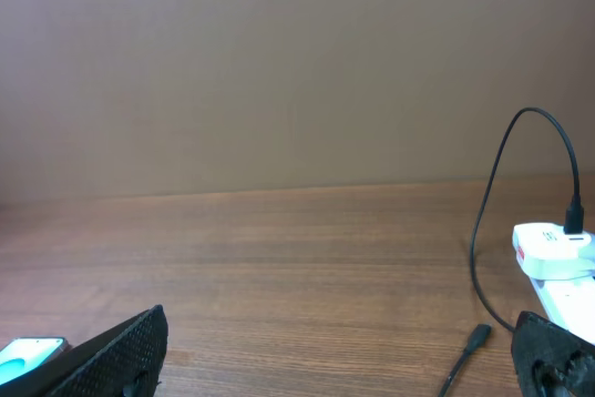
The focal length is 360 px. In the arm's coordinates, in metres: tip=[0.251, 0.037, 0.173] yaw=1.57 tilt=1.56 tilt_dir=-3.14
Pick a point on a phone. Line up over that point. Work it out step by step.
Phone: at (29, 352)
Going straight down, the gripper lands: below the image
Offset right in the image: about -0.341 m
Offset up in the image: about 0.184 m
Image right, in the arm's axes = (cos(yaw), sin(yaw)) = (cos(1.57), sin(1.57)) = (0.001, 1.000)
Image up, in the arm's axes = (-sin(yaw), cos(yaw)) = (-1.000, 0.001)
Move = offset right * image right + offset up * image up = -0.341 * (0.001, 1.000) + 0.184 * (-1.000, 0.001) = (-0.184, -0.341) m
New position = tip + move = (0.251, 0.037) + (-0.184, -0.341) = (0.067, -0.304) m
Distance to move = sqrt((-0.184)^2 + (-0.341)^2) = 0.387 m
Lined up before moving (within 0.02 m)? 0.387 >= 0.02, so no
